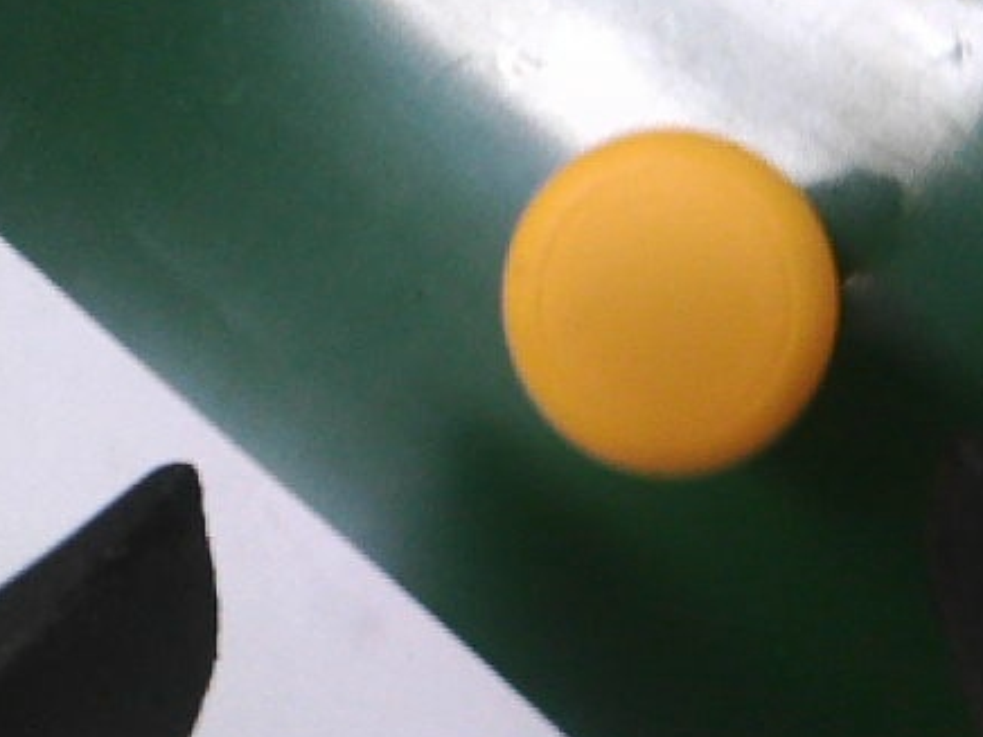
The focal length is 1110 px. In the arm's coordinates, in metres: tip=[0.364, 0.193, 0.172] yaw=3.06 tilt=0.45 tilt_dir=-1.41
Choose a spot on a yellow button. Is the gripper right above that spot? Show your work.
Yellow button: pixel (668, 294)
Going straight down, the gripper lands at: (635, 445)
Error right in the image ≈ 0.009 m
Error up in the image ≈ 0.025 m
Image right, in the arm's axes = (cos(yaw), sin(yaw)) = (cos(3.06), sin(3.06)) = (-0.997, 0.082)
Image up, in the arm's axes = (-sin(yaw), cos(yaw)) = (-0.082, -0.997)
Move = error right × image right + error up × image up = 0.009 × (-0.997, 0.082) + 0.025 × (-0.082, -0.997) = (-0.011, -0.024) m
New position = tip + move = (0.364, 0.193) + (-0.011, -0.024) = (0.353, 0.169) m
Length of the move = √((-0.011)² + (-0.024)²) = 0.026 m
Lined up (within 0.02 m)? 0.026 ≥ 0.02, so no
